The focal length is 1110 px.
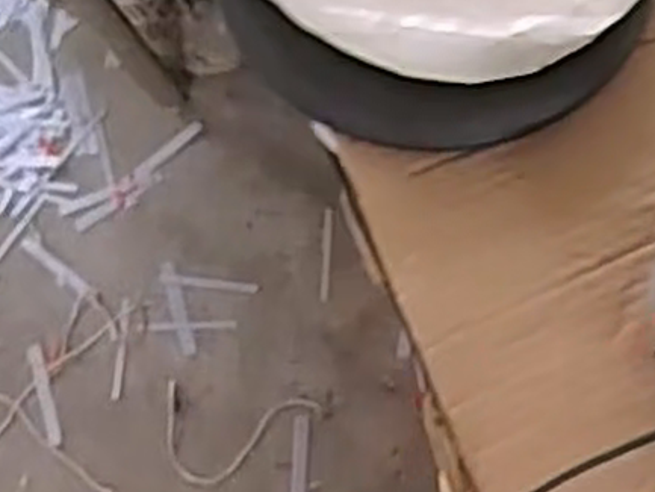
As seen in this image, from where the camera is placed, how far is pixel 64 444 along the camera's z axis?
1267mm

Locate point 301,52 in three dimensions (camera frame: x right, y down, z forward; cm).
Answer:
(-1.1, -8.3, 47.4)

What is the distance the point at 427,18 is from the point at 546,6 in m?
0.054

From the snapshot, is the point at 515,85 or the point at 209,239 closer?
the point at 515,85

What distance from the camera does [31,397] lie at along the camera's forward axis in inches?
50.88

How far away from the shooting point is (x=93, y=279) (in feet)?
4.387

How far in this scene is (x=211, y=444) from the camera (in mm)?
1250

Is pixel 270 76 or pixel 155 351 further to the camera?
pixel 155 351

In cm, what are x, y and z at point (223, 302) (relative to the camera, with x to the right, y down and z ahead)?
(-11.9, 6.3, 130.3)

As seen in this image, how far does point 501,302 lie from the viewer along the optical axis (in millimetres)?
450

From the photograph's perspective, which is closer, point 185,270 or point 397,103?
point 397,103

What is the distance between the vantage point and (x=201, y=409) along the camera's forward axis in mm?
1271

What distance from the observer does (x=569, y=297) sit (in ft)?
1.472

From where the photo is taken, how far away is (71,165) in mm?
1395

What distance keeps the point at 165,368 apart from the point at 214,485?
0.481ft

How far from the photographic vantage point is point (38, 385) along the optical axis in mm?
1296

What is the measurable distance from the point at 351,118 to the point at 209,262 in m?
0.865

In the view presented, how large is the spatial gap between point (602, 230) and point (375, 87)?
0.114m

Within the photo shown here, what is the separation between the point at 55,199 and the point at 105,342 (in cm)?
19.6

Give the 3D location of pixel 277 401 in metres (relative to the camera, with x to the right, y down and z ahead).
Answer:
(-0.054, 0.172, 1.260)

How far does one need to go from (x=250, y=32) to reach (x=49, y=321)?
0.896 meters
